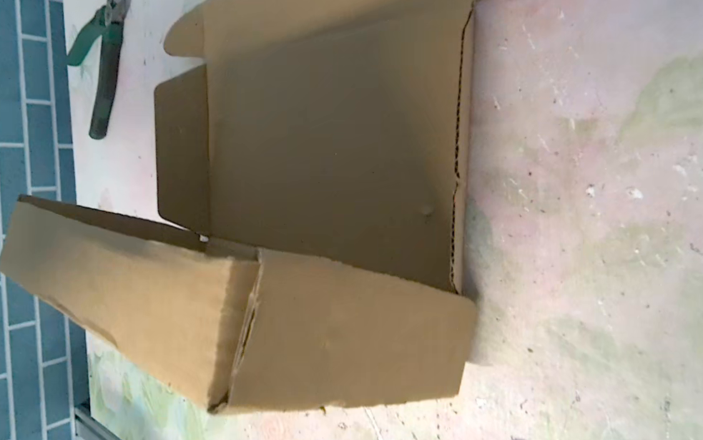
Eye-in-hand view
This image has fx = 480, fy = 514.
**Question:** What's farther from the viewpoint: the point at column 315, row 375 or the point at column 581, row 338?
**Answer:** The point at column 581, row 338

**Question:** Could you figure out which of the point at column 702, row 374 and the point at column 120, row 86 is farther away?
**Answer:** The point at column 120, row 86

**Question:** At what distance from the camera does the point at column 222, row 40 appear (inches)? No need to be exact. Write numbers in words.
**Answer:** Seventeen inches

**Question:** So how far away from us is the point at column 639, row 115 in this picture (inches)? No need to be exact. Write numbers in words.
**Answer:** Nine inches

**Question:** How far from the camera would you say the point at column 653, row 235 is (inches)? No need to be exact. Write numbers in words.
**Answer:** Nine inches

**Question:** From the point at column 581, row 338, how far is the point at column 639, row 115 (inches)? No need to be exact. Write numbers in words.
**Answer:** Four inches

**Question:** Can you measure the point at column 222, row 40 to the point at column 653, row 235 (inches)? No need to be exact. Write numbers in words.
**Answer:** Fourteen inches

